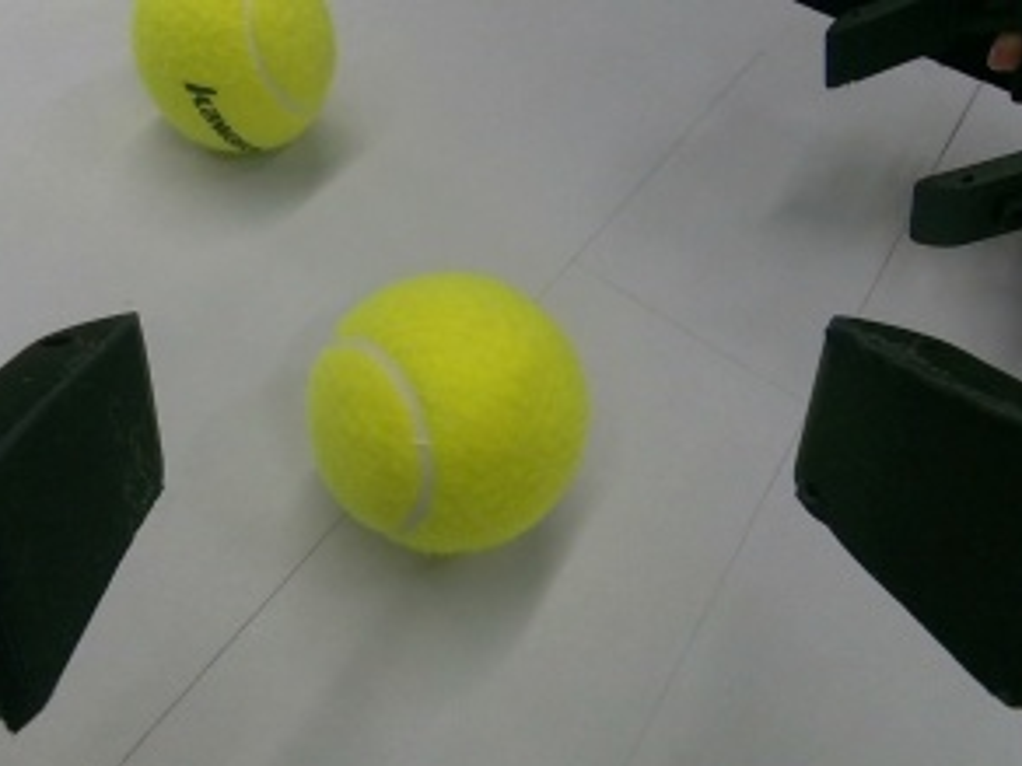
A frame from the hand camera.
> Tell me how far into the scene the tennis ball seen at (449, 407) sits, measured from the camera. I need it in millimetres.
Roughly 154 millimetres.
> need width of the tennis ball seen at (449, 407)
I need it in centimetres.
Roughly 6.1 centimetres.
